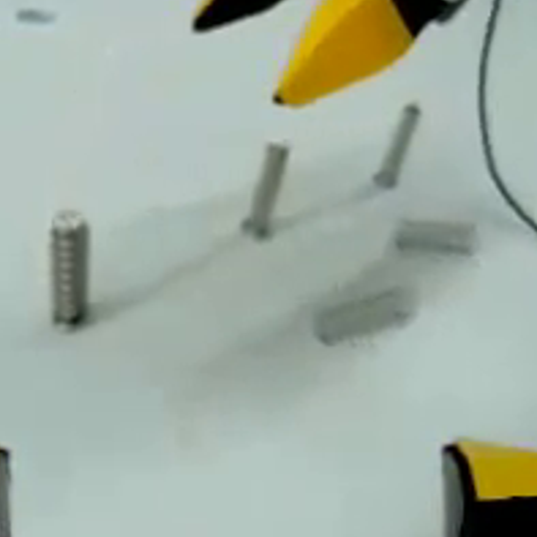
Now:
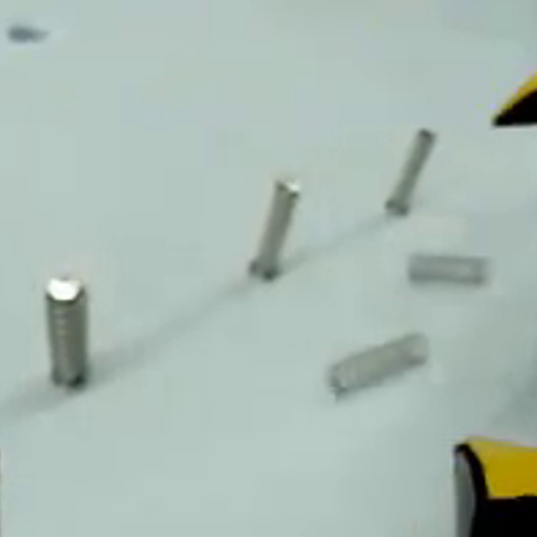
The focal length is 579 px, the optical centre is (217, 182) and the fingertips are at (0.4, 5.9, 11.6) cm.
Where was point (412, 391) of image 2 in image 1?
[399, 345]
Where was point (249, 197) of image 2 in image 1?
[242, 162]
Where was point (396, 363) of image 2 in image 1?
[382, 317]
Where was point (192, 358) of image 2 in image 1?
[187, 304]
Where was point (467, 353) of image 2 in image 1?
[452, 313]
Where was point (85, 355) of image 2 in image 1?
[86, 295]
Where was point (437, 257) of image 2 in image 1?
[423, 223]
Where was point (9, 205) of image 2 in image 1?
[15, 165]
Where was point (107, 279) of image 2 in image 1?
[108, 229]
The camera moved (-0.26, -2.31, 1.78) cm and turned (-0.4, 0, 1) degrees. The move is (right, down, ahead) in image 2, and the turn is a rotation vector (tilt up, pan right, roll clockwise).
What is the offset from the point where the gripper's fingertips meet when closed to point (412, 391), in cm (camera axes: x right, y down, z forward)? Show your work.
Match in image 1: (399, 345)
Lens distortion: too large to triangulate
Depth ≈ 25.0 cm
Right of the camera ≈ 9.2 cm
Down from the camera ≈ 9.9 cm
Offset = (right, down, depth) - fingertips = (9.2, 9.9, 25.0) - (0.4, 5.9, 11.6) = (8.8, 4.0, 13.4) cm
Would the fingertips close on that exact spot? no
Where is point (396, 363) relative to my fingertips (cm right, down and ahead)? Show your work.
Match in image 1: (382, 317)
Lens distortion: too large to triangulate
Depth ≈ 25.4 cm
Right of the camera ≈ 8.4 cm
Down from the camera ≈ 8.6 cm
Offset = (right, down, depth) - fingertips = (8.4, 8.6, 25.4) - (0.4, 5.9, 11.6) = (8.0, 2.7, 13.8) cm
Would the fingertips close on that exact spot? no
